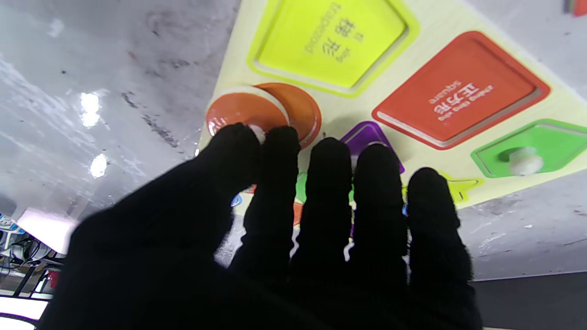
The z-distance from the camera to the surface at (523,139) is 11.5 cm.
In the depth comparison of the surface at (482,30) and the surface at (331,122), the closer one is the surface at (482,30).
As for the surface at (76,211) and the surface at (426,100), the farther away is the surface at (76,211).
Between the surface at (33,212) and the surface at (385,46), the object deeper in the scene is the surface at (33,212).
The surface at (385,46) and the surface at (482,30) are 2.9 cm apart.
